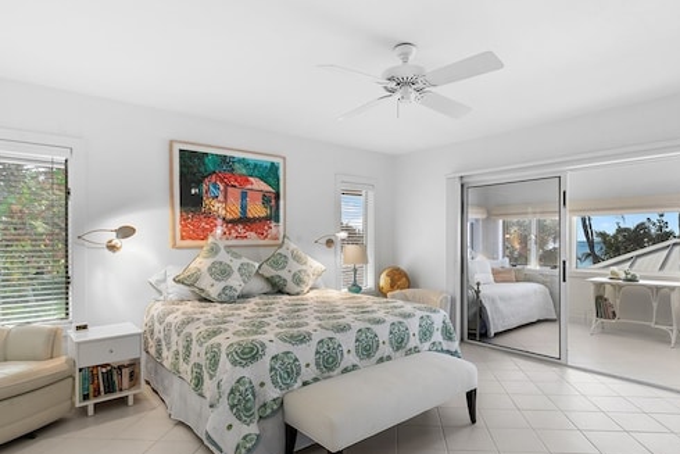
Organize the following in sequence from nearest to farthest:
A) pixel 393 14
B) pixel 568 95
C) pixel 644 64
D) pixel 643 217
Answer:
pixel 393 14 → pixel 644 64 → pixel 568 95 → pixel 643 217

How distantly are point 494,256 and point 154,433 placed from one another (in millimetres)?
3899

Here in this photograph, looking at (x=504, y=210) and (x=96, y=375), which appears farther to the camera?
(x=504, y=210)

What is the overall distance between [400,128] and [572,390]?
3147 mm

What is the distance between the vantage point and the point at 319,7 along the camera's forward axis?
82.7 inches

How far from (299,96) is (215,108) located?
0.93 meters

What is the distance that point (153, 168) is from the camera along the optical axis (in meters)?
3.86

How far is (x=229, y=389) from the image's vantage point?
2.18 metres

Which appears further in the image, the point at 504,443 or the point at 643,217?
the point at 643,217

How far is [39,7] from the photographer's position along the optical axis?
2.23 metres

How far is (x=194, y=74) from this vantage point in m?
3.04

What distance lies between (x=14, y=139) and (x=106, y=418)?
7.46ft

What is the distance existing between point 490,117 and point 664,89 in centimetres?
142

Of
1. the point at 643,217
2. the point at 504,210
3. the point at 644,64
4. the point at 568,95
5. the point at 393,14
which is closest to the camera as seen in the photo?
the point at 393,14

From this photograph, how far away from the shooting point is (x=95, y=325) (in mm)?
3490

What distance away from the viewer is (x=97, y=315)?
3.51m

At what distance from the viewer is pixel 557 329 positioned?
13.3ft

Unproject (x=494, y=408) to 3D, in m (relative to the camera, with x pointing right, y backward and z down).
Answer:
(1.25, -2.96, 1.46)

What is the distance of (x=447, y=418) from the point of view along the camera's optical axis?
284cm

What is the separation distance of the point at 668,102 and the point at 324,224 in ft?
12.2

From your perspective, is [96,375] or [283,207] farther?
[283,207]

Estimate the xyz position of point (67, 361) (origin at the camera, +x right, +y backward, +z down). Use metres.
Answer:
(-1.94, -2.88, 0.97)

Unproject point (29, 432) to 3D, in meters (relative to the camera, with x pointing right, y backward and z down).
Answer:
(-2.05, -2.68, 1.37)
